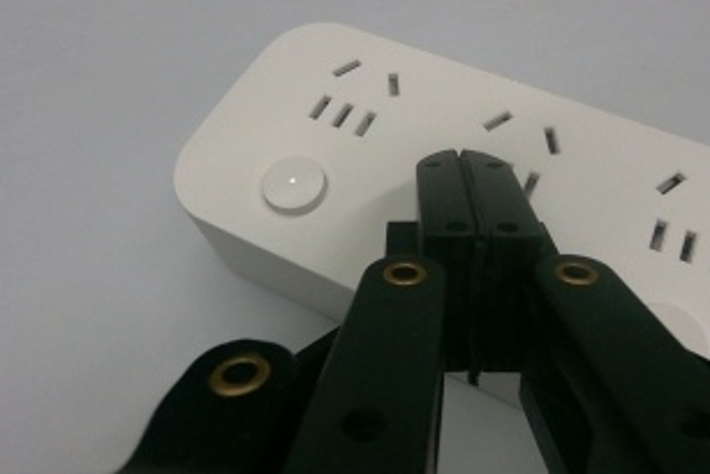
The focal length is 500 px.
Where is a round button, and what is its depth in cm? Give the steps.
Position in the image: (294, 186)
Edges: (262, 187), (327, 187)
Apparent size = 327 - 262 = 65 px
Physical size ≈ 1.5 cm
Distance from the camera = focal length · physical size / apparent size = 500 · 1.5 / 65 = 11.5 cm
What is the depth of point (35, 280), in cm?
14.1
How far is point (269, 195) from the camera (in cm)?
11.5
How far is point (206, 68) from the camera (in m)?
0.179
